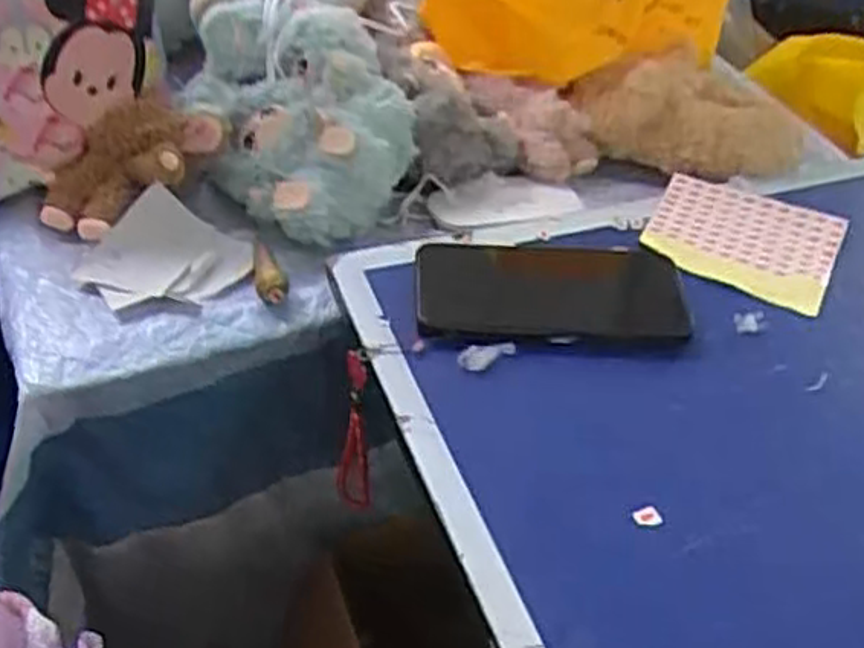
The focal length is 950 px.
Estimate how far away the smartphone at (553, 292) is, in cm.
59.3
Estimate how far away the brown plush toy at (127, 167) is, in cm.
66.9
